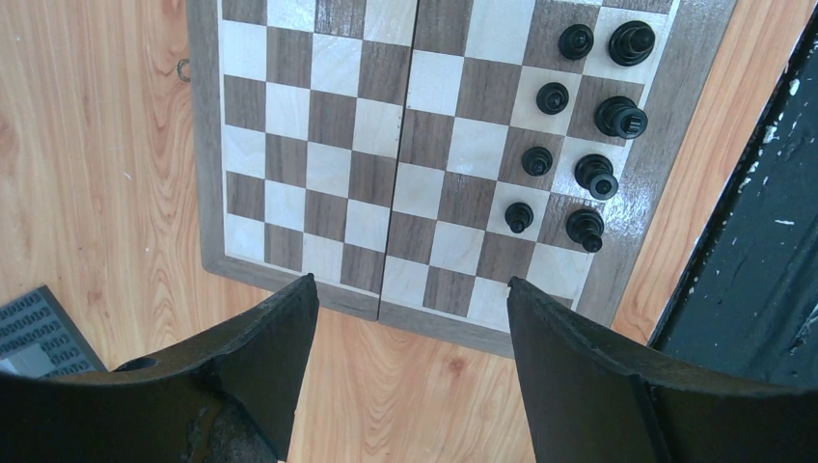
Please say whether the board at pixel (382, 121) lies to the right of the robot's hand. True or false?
false
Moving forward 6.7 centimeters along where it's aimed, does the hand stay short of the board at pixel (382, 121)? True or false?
true
